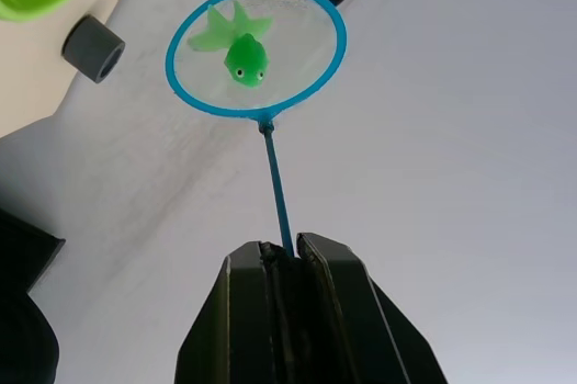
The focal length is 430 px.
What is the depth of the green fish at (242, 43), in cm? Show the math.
True size ≈ 3.0 cm
Endpoints: (207, 21), (267, 58)
Size in the image = √((267 − 207)² + (58 − 21)²) = 70 px
Distance from the camera = focal length × true size / size in the image = 430 × 3.0 / 70 = 18.4 cm
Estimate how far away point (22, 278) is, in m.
0.863
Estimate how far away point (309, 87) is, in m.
0.187
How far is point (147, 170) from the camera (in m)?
0.778
